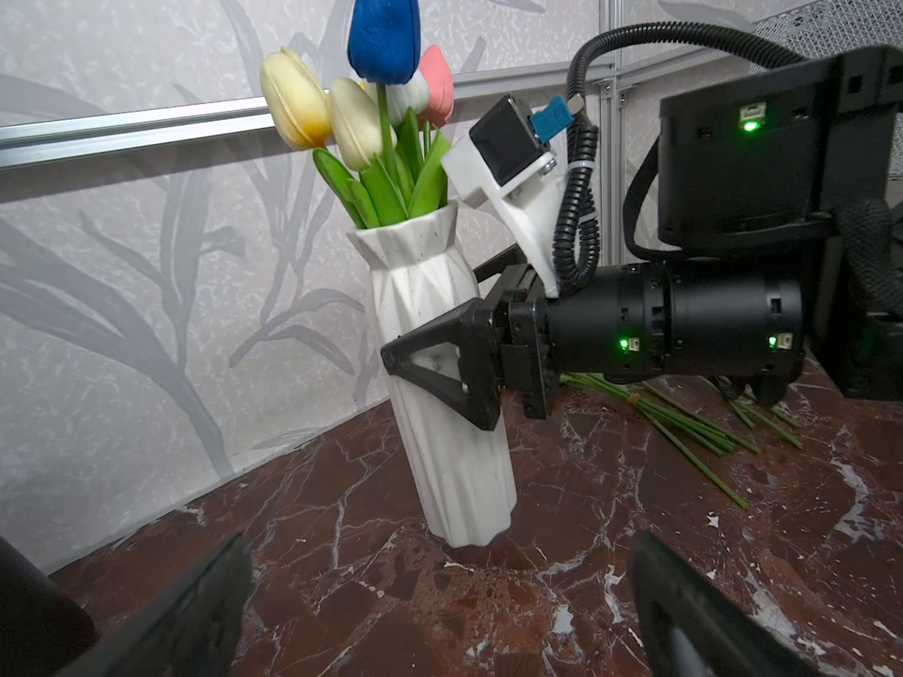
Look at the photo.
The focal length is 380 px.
- An arm moving in from the image's left side grabs the first object it reaches horizontally. Which is it, the pink tulip at [435, 71] or the black cylinder at [7, 631]?
= the black cylinder
- If the pink tulip at [435, 71] were nudged slightly to the right from the camera's view, would the pink tulip at [435, 71] and the black cylinder at [7, 631] end up closer together or further apart?
= further apart
- A scanner reads this picture one horizontal line at a time, beginning with the top line. Which of the pink tulip at [435, 71] or the white ribbed ceramic vase at [420, 273] does it reach first?
= the pink tulip
